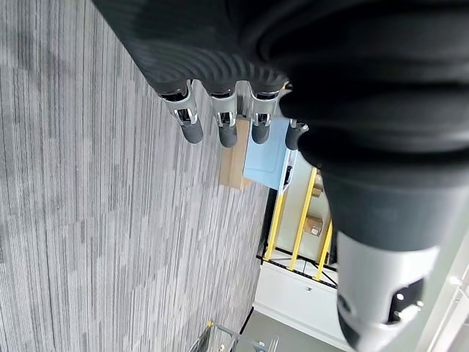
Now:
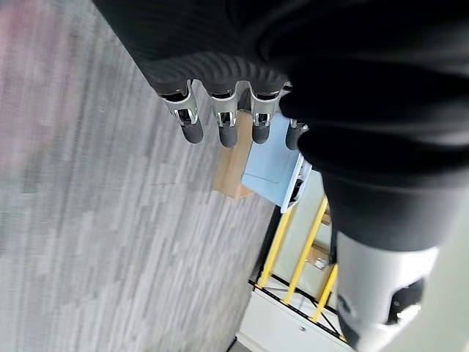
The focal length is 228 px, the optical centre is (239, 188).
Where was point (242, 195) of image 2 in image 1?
[244, 185]
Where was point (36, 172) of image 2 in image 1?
[115, 196]
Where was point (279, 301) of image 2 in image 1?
[285, 268]
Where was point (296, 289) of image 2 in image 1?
[298, 256]
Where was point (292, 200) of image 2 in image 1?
[285, 183]
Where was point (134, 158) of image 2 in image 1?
[167, 173]
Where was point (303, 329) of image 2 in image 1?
[309, 289]
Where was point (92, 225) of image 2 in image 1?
[148, 226]
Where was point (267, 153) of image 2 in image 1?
[260, 149]
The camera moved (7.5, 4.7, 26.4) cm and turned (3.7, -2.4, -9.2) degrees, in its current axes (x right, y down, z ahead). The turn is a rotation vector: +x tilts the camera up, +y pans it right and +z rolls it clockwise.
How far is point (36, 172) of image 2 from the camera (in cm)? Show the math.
Match in image 1: (115, 196)
Lens distortion: small
Corrected for the turn = (115, 196) rotated by (-3.7, 2.4, 9.2) degrees = (126, 192)
Shift in x = 126 - 36 = 90 px
Pixels from centre = 126 - 239 = -113 px
Depth = (focal length * move right - pixels from centre * move ahead) / shift = (228 * 7.5 - (-113) * 26.4) / 90 = (1710 - (-2983.2)) / 90 = 4693.2 / 90 = 52.1 cm
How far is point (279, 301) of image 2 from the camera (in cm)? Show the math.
Match in image 1: (285, 268)
Lens distortion: small
Corrected for the turn = (285, 268) rotated by (-3.7, 2.4, 9.2) degrees = (281, 293)
Shift in y = 293 - 301 = -8 px, too small to triangulate
Depth: about 234.7 cm
